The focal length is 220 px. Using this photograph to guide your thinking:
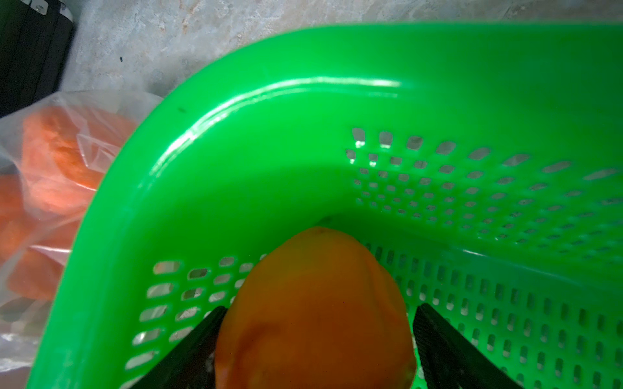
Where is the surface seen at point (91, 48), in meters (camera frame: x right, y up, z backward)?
(-0.249, 0.147, -0.239)

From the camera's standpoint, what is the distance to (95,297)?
6.4 cm

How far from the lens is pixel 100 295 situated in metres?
0.065

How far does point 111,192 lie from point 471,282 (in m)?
0.154

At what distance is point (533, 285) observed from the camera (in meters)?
0.106

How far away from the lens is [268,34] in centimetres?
17.8

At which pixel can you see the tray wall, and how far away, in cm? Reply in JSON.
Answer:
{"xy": [236, 135], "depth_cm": 6.5}

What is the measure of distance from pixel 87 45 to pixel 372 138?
0.352 metres

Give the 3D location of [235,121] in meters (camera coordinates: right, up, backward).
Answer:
(-0.023, 0.019, -0.062)

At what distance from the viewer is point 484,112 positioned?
0.047 meters

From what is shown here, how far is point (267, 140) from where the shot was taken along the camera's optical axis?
0.222 ft

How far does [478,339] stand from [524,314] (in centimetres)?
2.4

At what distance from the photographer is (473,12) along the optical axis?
0.457 feet

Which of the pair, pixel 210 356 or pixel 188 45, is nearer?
pixel 210 356

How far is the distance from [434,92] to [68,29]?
401 mm

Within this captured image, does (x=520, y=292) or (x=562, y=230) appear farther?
(x=520, y=292)

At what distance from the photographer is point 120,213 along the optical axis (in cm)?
6.4

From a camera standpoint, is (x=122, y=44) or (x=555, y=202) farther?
(x=122, y=44)
